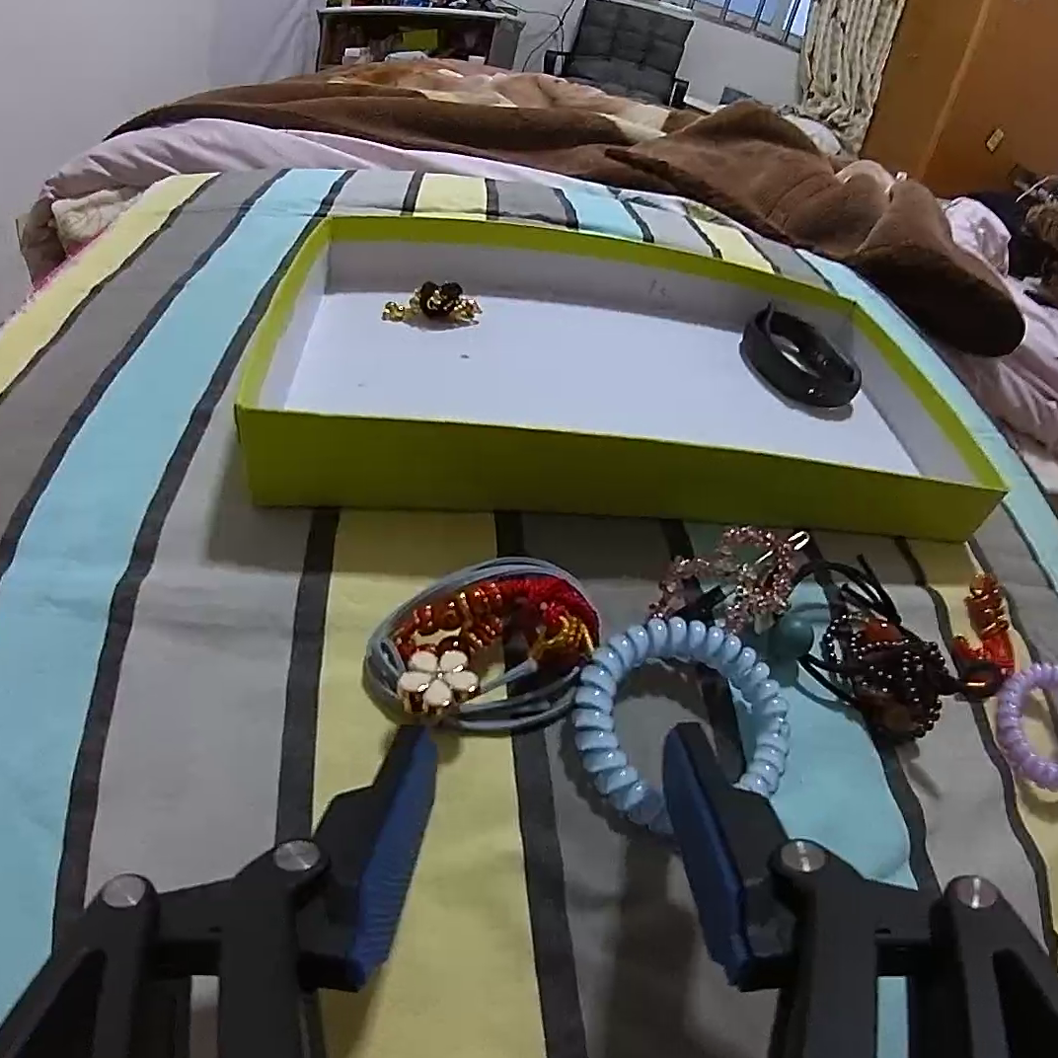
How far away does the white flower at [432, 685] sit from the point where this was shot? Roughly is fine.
Its depth is about 12 cm.

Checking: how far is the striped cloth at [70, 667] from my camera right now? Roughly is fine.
12 cm, roughly.

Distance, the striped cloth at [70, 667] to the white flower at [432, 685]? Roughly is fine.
I'd say 9 cm.

